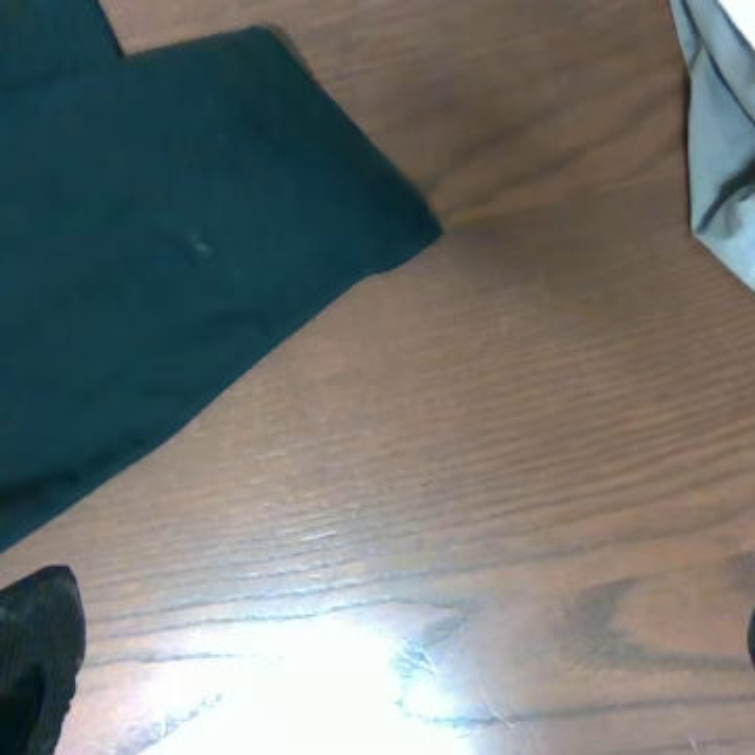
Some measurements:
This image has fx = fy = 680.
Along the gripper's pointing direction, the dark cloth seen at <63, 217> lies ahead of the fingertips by 26.1 cm.
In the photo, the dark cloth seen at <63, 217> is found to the left of the gripper.
